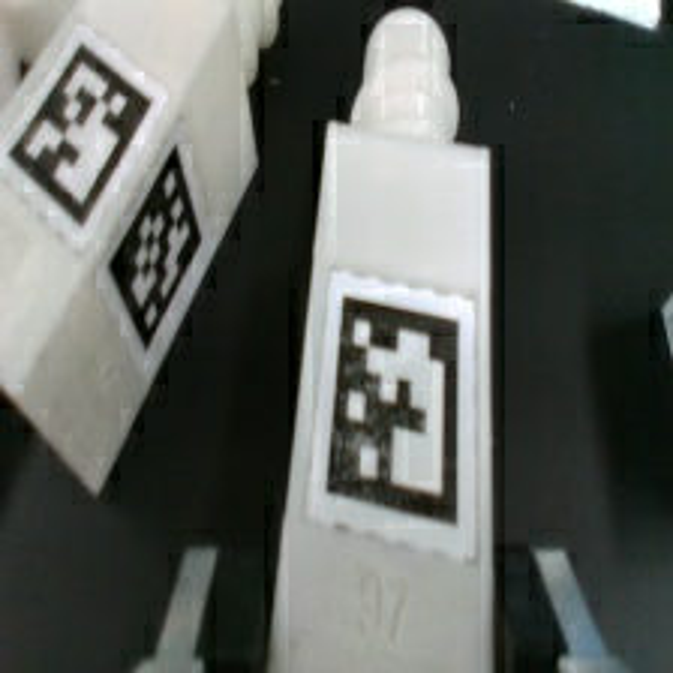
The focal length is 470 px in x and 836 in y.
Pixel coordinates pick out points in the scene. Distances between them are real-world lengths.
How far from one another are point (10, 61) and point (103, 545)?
0.247 ft

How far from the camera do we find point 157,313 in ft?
0.342

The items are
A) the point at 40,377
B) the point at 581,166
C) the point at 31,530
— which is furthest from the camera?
the point at 581,166

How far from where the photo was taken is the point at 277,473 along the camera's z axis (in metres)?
0.104

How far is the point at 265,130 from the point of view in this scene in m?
0.131

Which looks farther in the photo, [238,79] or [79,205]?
[238,79]

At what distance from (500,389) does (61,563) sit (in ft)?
0.319

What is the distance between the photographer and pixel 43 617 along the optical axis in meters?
0.097

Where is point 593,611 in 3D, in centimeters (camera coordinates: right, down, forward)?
(5.1, 3.2, 9.5)

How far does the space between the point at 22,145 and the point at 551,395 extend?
0.373ft

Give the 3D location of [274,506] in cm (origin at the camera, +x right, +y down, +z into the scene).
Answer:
(-1.4, 2.1, 10.2)

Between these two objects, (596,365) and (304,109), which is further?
(304,109)

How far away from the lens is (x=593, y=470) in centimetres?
10.3

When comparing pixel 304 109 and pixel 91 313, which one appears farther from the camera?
pixel 304 109

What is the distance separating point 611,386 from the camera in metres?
0.109

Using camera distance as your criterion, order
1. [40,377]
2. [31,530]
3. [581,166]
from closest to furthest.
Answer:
[40,377] → [31,530] → [581,166]

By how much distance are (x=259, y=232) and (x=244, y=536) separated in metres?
0.044

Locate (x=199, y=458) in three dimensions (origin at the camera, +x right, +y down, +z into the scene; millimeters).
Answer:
(-31, 16, 105)

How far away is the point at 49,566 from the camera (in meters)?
0.099

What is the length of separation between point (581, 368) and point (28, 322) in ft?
0.368

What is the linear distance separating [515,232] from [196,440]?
8.2 cm

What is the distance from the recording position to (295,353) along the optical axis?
0.367ft

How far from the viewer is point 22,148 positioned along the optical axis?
0.297ft
